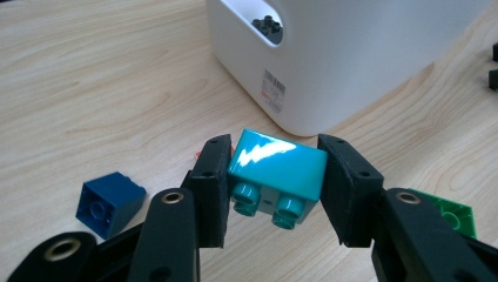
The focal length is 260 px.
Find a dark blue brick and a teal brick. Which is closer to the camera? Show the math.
Dark blue brick: pixel (109, 202), depth: about 17.0 cm
Teal brick: pixel (276, 170), depth: about 7.5 cm
Depths: 7.5 < 17.0
Answer: teal brick
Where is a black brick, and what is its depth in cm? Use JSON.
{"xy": [269, 26], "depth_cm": 29.2}
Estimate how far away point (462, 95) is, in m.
0.290
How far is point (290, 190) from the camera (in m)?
0.073
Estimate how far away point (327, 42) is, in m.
0.143
